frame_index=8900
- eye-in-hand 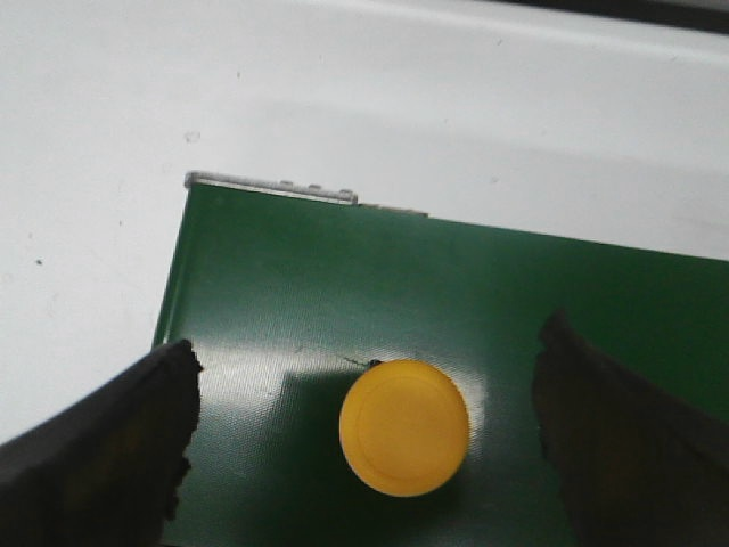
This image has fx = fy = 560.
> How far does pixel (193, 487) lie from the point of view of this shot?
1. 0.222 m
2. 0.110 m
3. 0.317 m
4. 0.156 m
1
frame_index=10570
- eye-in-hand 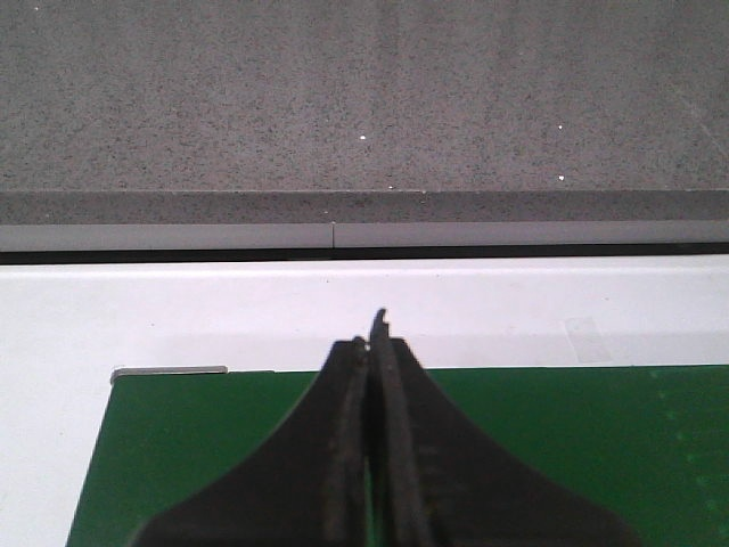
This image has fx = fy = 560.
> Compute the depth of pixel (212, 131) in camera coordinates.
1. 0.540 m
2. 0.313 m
1
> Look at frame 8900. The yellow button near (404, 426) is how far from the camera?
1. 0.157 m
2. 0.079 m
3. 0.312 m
1
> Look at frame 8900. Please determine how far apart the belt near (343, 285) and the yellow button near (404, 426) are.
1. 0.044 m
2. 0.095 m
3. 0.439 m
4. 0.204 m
2
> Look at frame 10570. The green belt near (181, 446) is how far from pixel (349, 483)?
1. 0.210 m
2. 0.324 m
2
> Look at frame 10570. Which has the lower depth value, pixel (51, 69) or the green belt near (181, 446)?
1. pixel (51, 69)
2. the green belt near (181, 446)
2
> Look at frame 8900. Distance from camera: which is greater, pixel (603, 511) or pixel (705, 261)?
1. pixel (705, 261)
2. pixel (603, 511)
1
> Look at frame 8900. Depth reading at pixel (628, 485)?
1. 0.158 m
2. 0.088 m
2
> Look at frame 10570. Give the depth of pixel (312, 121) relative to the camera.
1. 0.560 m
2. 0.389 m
1
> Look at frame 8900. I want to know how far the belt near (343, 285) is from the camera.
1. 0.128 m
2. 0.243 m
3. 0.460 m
2
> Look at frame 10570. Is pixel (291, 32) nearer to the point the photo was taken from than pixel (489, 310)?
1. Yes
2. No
2
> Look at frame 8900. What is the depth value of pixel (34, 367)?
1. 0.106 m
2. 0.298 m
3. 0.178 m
2
